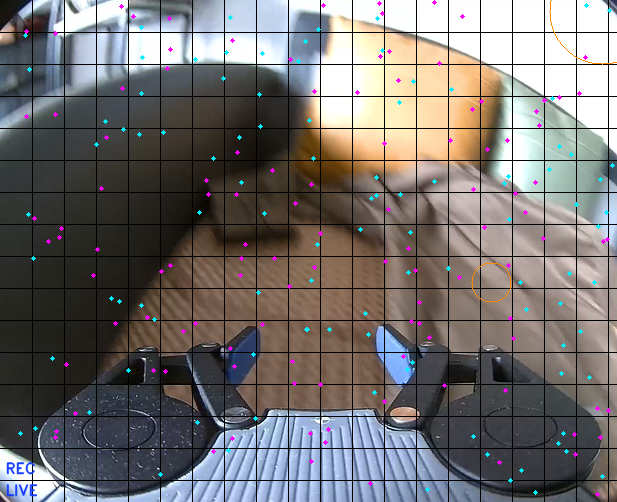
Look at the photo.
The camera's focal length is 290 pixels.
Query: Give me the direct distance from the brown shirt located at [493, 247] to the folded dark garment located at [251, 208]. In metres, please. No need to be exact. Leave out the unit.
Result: 0.39
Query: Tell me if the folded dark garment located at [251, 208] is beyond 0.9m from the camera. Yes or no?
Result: no
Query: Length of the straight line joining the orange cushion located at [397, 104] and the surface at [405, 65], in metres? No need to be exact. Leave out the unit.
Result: 0.10
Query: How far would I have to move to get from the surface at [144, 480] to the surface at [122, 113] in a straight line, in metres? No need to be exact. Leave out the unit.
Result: 0.39
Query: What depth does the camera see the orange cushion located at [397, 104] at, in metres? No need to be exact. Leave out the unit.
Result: 0.50
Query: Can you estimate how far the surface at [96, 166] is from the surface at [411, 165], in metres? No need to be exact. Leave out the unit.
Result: 0.54
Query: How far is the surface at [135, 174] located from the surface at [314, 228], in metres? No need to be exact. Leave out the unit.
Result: 0.28
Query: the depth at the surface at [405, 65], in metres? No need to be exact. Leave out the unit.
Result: 0.48
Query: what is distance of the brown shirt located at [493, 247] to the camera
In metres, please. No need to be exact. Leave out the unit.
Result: 0.42
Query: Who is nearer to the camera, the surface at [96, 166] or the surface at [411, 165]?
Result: surface at [96, 166]
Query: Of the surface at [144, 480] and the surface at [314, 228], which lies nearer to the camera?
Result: surface at [144, 480]
